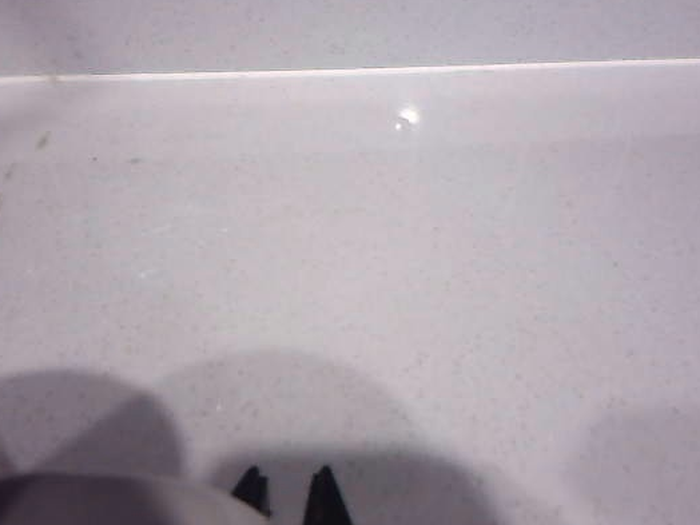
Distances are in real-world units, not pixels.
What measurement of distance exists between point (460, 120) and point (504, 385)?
0.550ft

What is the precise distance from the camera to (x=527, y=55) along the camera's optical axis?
35.5cm

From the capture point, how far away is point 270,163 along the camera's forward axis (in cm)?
27.8

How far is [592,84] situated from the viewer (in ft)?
1.136

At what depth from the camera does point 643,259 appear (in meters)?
0.234

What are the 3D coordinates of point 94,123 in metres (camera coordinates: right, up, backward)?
(-0.125, 0.068, -0.298)

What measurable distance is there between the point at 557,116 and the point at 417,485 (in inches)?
8.90

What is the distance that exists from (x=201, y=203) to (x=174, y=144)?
50 mm

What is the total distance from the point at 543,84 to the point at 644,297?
17.0cm

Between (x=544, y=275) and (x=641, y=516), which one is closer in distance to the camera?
(x=641, y=516)

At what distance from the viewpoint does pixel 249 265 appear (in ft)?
0.739

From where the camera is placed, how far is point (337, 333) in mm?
202

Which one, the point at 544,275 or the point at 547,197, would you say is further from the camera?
the point at 547,197

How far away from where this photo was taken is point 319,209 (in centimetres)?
25.3

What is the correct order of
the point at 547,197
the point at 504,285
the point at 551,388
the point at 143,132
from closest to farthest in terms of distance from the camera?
1. the point at 551,388
2. the point at 504,285
3. the point at 547,197
4. the point at 143,132

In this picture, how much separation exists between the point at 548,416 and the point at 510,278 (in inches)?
2.34

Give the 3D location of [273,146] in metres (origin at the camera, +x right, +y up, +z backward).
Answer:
(-0.037, 0.055, -0.289)

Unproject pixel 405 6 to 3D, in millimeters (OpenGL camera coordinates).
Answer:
(30, 138, -327)

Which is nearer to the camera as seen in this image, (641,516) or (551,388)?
(641,516)

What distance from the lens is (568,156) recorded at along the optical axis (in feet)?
0.948

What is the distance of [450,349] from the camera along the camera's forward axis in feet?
0.649

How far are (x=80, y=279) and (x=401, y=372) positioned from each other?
11.8cm

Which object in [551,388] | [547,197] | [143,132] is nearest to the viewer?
[551,388]
